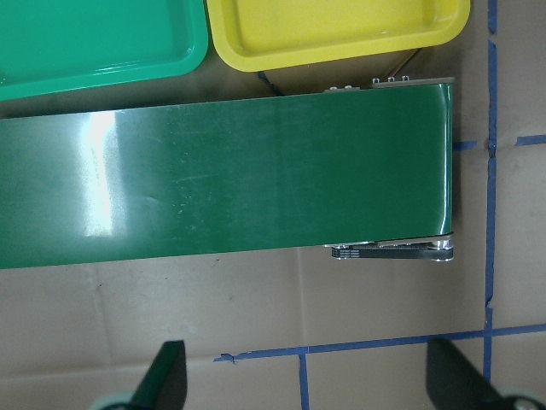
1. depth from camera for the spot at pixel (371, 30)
approximately 16.9 inches
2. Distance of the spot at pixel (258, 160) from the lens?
approximately 15.1 inches
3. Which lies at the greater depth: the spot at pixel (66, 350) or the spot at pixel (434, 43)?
the spot at pixel (66, 350)
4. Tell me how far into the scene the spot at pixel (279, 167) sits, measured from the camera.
approximately 15.1 inches
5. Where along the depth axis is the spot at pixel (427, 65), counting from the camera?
approximately 17.2 inches
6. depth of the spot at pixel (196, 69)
approximately 17.0 inches
